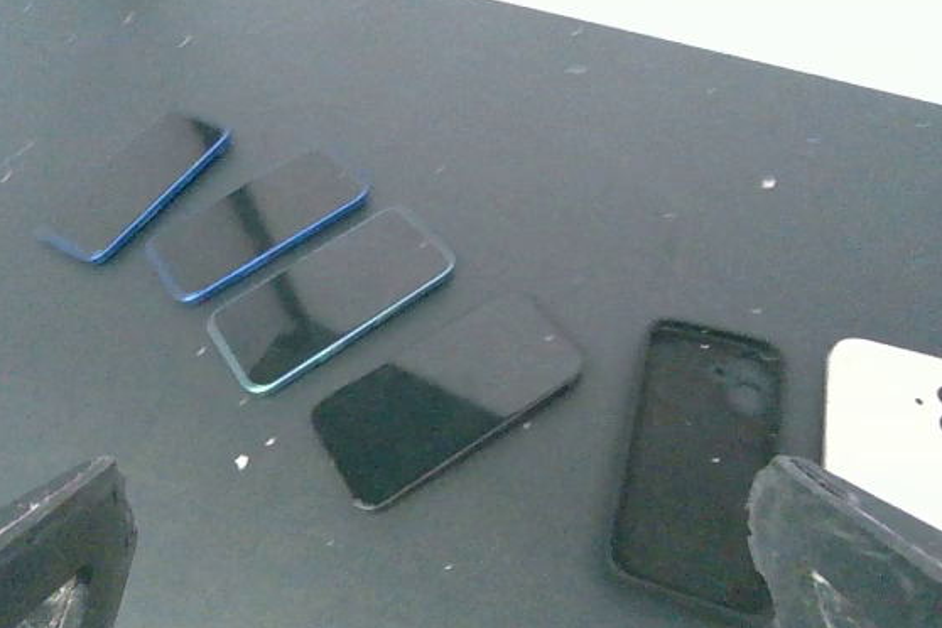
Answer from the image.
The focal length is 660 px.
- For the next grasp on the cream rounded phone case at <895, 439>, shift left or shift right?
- Right.
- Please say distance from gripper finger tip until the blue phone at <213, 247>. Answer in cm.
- 38.0 cm.
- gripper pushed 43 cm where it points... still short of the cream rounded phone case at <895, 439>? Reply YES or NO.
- NO.
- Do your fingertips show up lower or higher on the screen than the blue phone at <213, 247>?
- Lower.
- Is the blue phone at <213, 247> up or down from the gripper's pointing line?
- Down.
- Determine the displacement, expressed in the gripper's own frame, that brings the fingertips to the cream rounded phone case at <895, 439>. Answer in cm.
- 23.0 cm to the right; 14.9 cm down; 18.9 cm forward.
